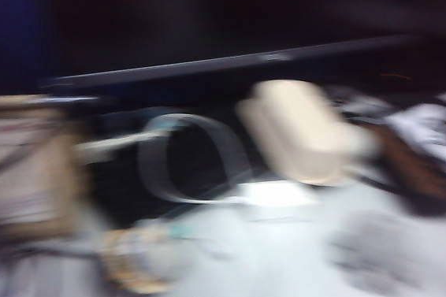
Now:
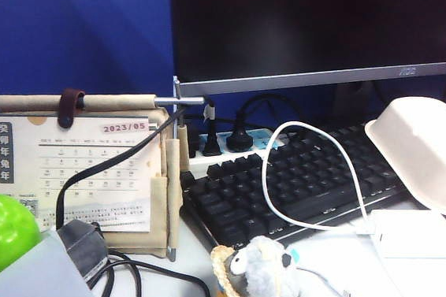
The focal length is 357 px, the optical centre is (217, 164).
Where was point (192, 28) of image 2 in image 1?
[73, 25]
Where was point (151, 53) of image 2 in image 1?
[40, 35]
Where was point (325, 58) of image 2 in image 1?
[207, 48]
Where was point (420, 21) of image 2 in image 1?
[288, 12]
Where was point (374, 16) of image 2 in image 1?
[247, 9]
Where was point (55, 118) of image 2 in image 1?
out of view
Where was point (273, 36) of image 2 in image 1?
[156, 30]
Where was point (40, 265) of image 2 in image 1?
out of view
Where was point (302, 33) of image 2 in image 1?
[183, 26]
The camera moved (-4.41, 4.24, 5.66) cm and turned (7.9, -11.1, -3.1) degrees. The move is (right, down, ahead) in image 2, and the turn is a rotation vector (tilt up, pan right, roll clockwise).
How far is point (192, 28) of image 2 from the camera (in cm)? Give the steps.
Match in image 1: (73, 25)
Lens distortion: small
With the camera's turn undone = (73, 25) rotated by (-7.9, 11.1, 3.1) degrees = (158, 80)
Shift in y = 80 − 28 = 52 px
Pixels from centre = 80 − 164 = -84 px
Depth = (focal length × move down − pixels from centre × move ahead) ÷ shift = (357 × 4.24 − (-84) × 5.66) ÷ 52 = (1513.68 − (-475.44)) ÷ 52 = 1989.12 ÷ 52 = 38.3 cm
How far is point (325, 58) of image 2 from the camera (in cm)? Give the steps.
Match in image 1: (207, 48)
Lens distortion: small
With the camera's turn undone = (207, 48) rotated by (-7.9, 11.1, 3.1) degrees = (281, 101)
Shift in x = 281 − 325 = -44 px
Pixels from centre = 281 − 217 = 64 px
Depth = (focal length × move right − pixels from centre × move ahead) ÷ shift = (357 × (-4.41) − 64 × 5.66) ÷ (-44) = (-1574.37 − 362.24) ÷ (-44) = -1936.61 ÷ (-44) = 44.0 cm
